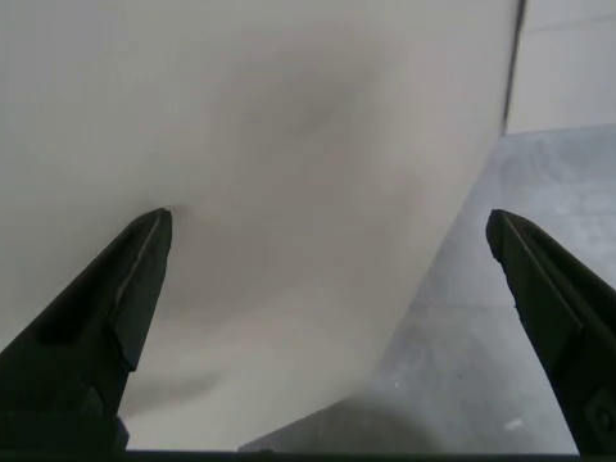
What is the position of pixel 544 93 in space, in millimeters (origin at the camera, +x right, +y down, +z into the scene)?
(253, -148, 449)

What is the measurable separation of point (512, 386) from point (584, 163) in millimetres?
338

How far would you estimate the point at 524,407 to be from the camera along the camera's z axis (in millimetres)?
573

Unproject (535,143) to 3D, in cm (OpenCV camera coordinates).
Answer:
(35.4, -13.7, 65.5)

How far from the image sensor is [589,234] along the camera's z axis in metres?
0.590

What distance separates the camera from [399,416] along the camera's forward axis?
63.0 centimetres

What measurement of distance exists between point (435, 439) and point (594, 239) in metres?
0.360

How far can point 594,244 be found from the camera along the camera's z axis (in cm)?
58.4

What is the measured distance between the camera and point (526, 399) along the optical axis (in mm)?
573

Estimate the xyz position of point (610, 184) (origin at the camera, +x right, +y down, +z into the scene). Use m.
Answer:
(0.426, -0.066, 0.595)

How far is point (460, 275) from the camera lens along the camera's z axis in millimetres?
641

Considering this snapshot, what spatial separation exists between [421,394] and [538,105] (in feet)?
1.385

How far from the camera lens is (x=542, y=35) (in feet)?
1.200

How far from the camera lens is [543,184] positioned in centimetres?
62.8

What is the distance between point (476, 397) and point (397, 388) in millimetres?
112

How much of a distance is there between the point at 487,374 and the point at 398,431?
15.6cm

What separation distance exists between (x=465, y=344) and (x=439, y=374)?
0.058 m

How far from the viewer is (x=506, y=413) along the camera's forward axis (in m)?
0.579
